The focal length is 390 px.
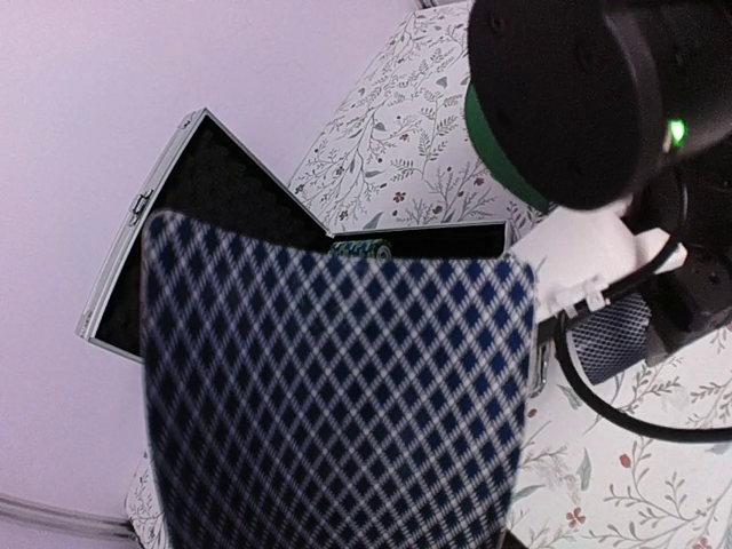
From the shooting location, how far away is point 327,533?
5.2 cm

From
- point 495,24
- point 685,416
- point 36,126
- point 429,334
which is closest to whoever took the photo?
point 429,334

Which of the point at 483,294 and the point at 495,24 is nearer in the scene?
the point at 483,294

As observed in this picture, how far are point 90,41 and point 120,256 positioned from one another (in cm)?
33.1

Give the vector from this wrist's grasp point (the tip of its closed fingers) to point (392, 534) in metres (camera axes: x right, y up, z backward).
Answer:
(0.004, 0.010, 0.042)

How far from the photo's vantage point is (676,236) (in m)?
0.117

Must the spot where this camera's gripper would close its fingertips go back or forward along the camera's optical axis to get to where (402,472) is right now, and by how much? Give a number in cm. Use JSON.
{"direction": "back", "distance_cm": 4.2}

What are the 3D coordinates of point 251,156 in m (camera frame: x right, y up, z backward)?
(-0.101, 0.102, -0.333)

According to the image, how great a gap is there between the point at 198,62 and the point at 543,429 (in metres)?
0.578

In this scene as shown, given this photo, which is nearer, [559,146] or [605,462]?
[559,146]

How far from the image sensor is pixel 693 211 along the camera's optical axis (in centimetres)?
10.9

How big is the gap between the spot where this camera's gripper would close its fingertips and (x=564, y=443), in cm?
22.7

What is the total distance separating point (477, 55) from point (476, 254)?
27.3 centimetres

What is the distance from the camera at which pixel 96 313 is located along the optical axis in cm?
22.0

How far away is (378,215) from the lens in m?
0.465

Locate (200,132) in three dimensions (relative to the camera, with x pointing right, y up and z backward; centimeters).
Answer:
(-13.3, 11.3, -28.8)

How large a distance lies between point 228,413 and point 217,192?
0.297 m

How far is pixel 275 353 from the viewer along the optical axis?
5.2 centimetres

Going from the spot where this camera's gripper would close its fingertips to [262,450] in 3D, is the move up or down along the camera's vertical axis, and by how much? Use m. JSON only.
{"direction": "up", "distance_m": 0.025}

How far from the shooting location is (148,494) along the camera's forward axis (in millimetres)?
461

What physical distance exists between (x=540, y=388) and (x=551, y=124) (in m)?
0.255

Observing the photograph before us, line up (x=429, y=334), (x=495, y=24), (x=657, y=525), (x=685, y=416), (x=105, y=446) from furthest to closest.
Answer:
(x=105, y=446)
(x=685, y=416)
(x=657, y=525)
(x=495, y=24)
(x=429, y=334)

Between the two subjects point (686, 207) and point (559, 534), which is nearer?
point (686, 207)

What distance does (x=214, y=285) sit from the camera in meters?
0.051

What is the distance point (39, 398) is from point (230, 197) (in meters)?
0.399

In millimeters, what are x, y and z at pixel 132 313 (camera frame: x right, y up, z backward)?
(-167, -32, -247)

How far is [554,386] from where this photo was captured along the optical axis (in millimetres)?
271
